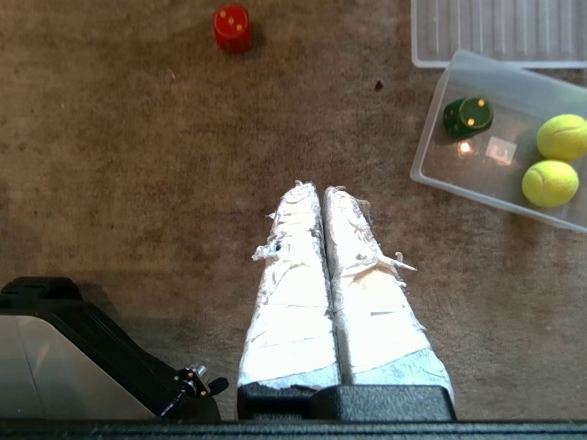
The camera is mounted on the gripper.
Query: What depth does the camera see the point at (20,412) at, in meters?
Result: 0.335 meters
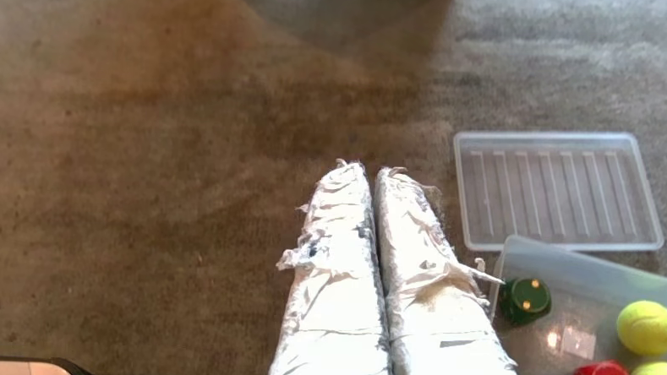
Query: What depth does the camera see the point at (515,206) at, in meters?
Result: 0.761 meters
